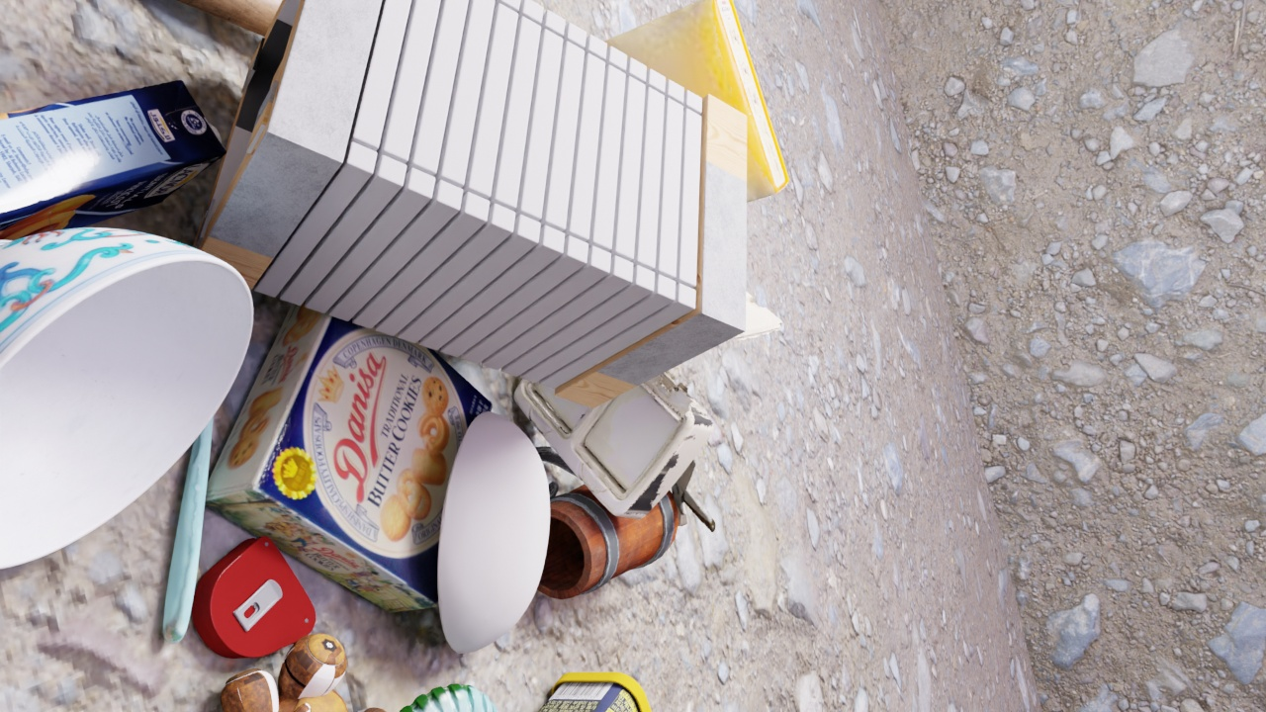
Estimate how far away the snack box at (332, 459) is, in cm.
52.6
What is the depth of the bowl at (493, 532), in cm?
57.0
